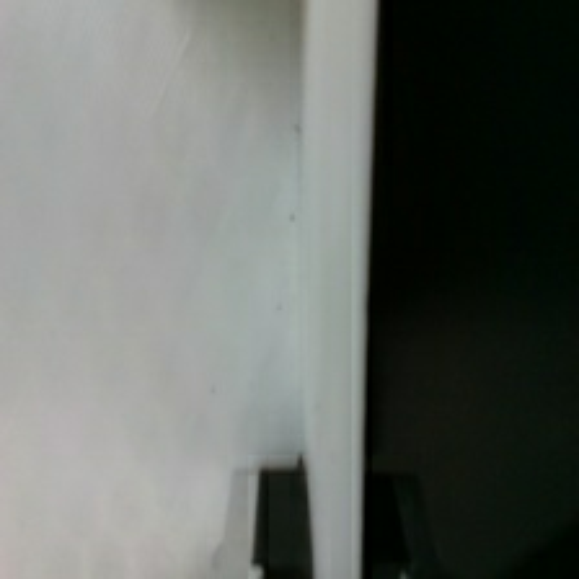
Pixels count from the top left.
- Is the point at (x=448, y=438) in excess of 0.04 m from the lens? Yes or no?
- yes
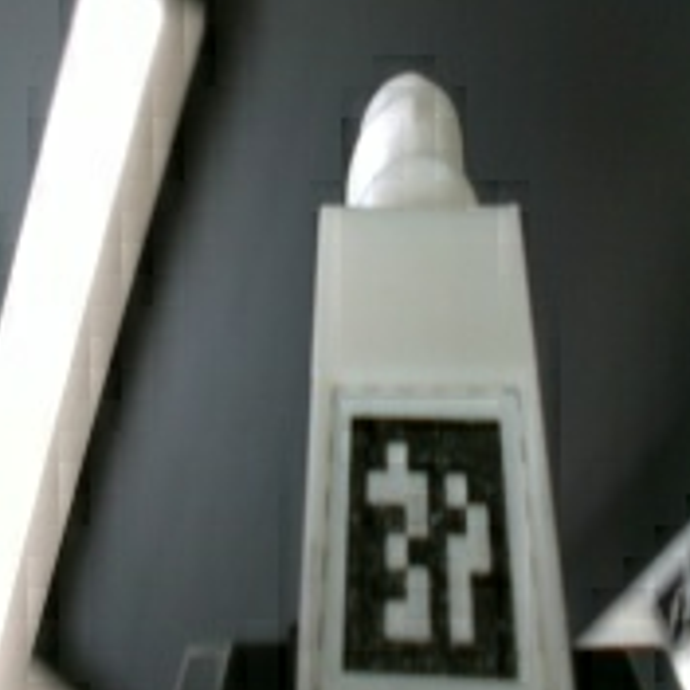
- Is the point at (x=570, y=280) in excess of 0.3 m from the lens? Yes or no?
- no
